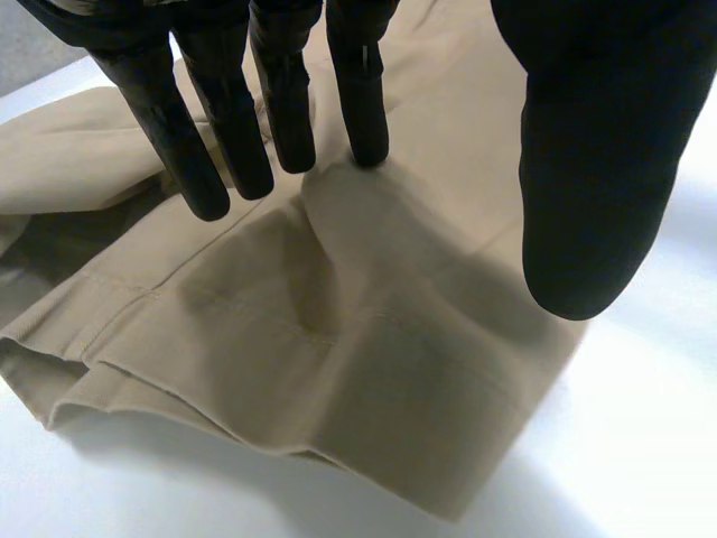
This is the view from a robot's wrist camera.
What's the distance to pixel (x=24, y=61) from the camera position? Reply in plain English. 0.619 m from the camera.
